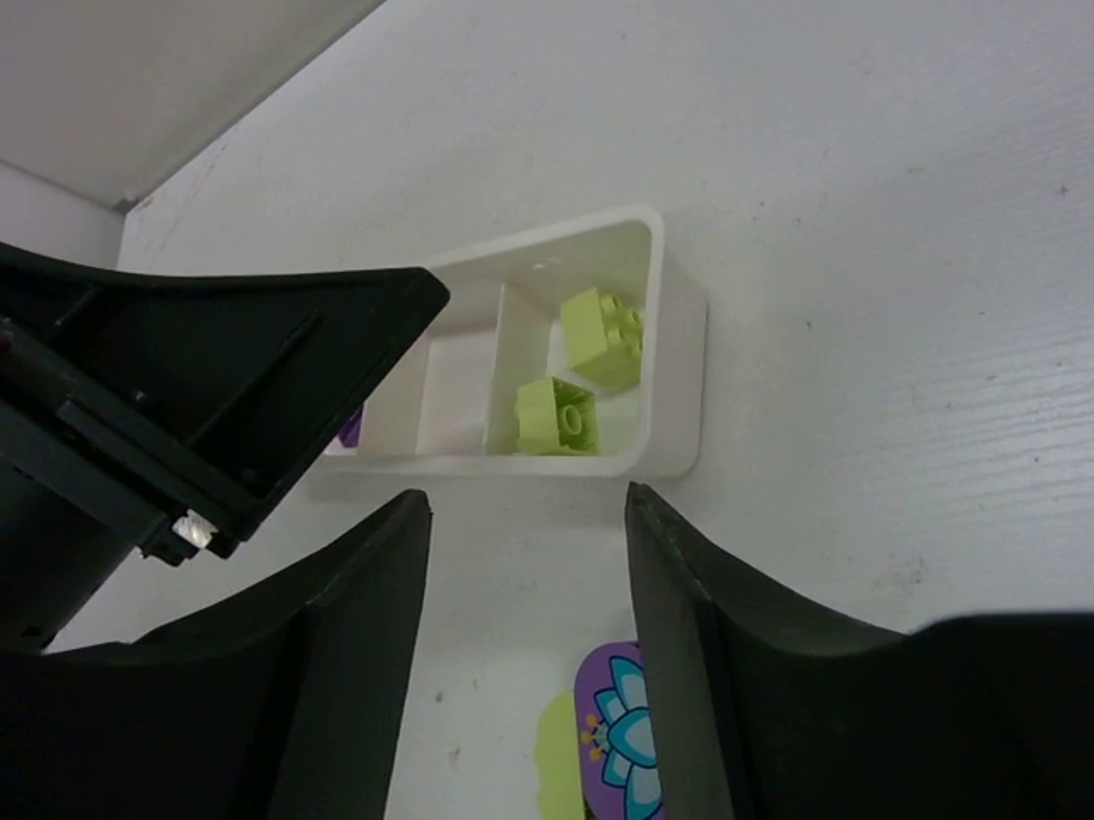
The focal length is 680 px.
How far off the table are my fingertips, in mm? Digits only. 135
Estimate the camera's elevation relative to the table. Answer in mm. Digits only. 251
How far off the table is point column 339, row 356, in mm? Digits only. 149
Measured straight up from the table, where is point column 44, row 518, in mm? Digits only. 194
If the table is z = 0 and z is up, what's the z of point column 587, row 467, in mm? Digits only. 63
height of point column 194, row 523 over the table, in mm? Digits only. 173
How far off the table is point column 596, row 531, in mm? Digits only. 0
